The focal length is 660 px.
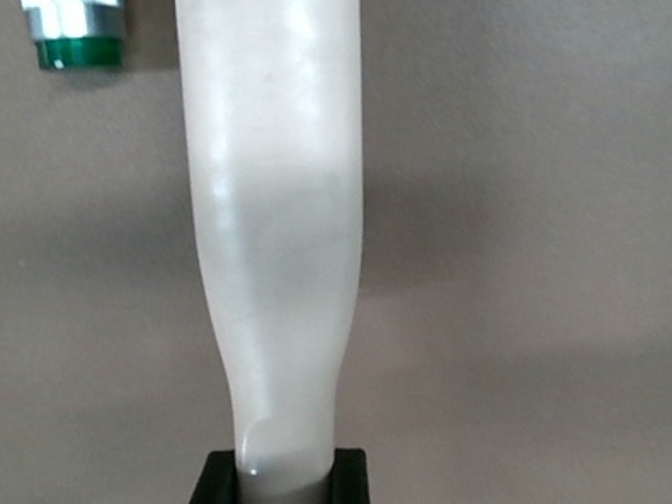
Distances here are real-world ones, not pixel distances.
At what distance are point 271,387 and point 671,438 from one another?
0.427 feet

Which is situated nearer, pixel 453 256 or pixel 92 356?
pixel 453 256

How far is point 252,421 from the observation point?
152 mm

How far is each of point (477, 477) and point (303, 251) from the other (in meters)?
0.113

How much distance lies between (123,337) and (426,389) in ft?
0.334

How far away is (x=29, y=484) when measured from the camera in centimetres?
24.0

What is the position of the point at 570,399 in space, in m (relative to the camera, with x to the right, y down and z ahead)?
(0.072, 0.045, 0.203)

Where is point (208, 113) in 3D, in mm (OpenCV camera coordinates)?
(-27, -29, 140)

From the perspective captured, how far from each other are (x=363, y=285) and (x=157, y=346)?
0.073 meters

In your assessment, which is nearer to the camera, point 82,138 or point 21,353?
point 82,138

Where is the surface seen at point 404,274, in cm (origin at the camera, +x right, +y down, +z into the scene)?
(2.1, 0.7, 20.2)

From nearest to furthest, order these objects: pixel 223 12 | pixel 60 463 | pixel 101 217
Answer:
pixel 223 12 → pixel 101 217 → pixel 60 463

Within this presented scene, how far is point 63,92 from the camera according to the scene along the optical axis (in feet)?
0.671

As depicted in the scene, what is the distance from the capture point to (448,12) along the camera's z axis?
0.598ft

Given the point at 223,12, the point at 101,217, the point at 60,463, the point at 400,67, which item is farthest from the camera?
the point at 60,463

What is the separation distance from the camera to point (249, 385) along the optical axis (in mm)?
150

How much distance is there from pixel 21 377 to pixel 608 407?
0.196 meters

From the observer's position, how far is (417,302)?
0.203m

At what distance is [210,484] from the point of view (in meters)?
0.141

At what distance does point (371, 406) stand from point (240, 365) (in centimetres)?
7.5

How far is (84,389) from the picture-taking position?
0.228 metres

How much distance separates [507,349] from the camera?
0.663 feet
